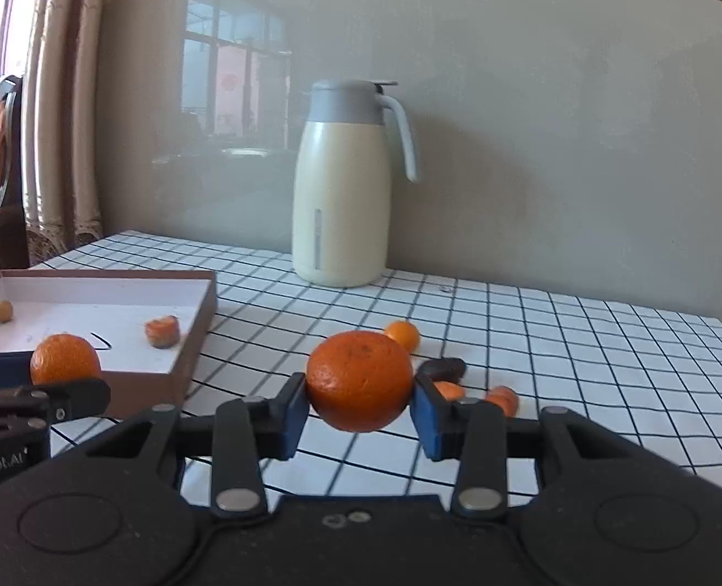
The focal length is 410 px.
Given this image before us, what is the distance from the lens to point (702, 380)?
0.348 m

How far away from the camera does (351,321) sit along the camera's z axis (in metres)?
0.470

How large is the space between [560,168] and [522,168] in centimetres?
5.8

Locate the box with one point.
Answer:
(194, 352)

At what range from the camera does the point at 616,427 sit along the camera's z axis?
11.62 inches

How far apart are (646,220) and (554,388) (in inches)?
14.26

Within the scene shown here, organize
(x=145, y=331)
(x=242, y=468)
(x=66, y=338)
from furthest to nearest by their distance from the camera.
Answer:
1. (x=145, y=331)
2. (x=66, y=338)
3. (x=242, y=468)

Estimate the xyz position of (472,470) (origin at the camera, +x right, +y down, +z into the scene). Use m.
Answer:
(0.020, 0.032, 0.067)

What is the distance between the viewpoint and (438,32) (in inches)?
20.36

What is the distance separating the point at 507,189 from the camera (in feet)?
1.867

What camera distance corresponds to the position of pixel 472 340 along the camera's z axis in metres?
0.439

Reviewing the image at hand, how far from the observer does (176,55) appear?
642 millimetres

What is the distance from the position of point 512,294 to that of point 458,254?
10.9cm

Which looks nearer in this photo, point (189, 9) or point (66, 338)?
point (66, 338)

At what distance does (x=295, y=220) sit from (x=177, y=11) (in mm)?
530

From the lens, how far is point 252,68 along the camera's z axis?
2.014 feet

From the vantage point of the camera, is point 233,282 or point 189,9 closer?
point 233,282

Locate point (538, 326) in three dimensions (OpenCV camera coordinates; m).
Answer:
(0.219, 0.042, 0.474)
